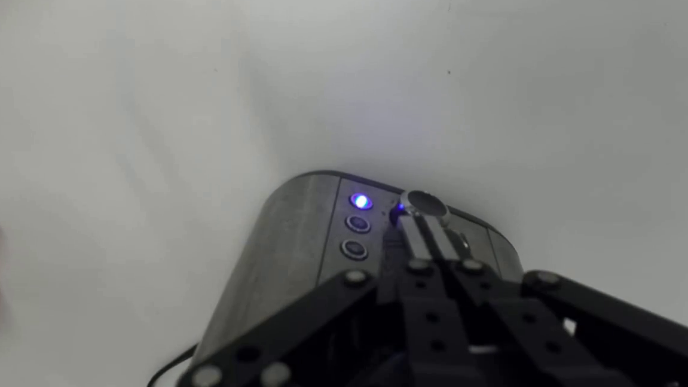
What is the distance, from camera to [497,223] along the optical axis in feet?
0.842

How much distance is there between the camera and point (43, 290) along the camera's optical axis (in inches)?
12.32

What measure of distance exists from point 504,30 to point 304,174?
0.125 meters

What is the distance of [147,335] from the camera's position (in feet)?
1.049

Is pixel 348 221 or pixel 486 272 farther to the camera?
pixel 348 221

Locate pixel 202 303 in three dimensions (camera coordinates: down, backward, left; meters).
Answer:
(0.076, -0.302, 0.098)

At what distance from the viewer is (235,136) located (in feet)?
0.820

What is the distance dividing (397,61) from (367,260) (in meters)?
0.107

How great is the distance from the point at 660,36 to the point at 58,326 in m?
0.419

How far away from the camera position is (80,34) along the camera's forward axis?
236 millimetres

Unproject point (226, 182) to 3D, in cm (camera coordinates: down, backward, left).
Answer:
(-0.6, -26.3, 7.1)

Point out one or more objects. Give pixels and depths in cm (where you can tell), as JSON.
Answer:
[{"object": "round knob", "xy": [427, 204]}, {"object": "blue light", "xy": [360, 201], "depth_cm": 21.5}]

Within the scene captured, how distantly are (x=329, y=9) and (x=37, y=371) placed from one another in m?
0.360

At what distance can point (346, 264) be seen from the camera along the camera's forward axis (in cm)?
17.3

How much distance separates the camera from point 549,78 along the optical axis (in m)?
0.222

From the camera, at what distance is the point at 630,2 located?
20.5 cm

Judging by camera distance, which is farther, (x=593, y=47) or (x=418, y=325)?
(x=593, y=47)

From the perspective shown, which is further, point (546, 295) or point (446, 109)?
point (446, 109)
